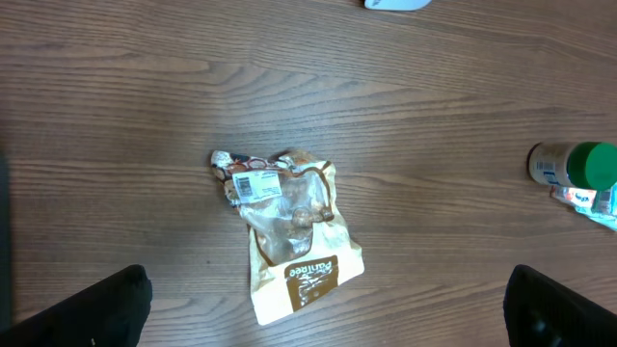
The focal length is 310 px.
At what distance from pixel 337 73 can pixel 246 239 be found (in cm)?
24.1

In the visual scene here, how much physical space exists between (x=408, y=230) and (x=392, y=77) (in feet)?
0.705

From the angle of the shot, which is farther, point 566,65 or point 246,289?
point 566,65

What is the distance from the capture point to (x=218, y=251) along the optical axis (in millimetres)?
385

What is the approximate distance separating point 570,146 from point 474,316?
0.292m

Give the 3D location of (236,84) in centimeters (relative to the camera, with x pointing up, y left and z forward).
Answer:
(10.7, 8.8, 37.3)

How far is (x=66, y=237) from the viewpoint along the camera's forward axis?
13.53 inches

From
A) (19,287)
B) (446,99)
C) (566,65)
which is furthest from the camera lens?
(566,65)

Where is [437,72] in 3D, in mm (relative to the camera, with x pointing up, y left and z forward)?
(143, -178, 438)

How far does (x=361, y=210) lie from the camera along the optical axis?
0.427 metres

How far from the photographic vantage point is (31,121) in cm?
32.6

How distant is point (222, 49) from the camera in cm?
36.6

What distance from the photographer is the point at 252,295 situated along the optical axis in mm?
372

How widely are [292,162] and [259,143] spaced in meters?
0.047

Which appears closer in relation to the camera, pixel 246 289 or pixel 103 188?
pixel 103 188

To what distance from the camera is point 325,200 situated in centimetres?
39.1

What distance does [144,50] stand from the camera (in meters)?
0.346

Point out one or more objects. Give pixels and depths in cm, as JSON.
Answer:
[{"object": "white barcode label", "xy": [256, 185], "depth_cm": 34.9}, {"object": "bag", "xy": [287, 231], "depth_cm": 37.7}]
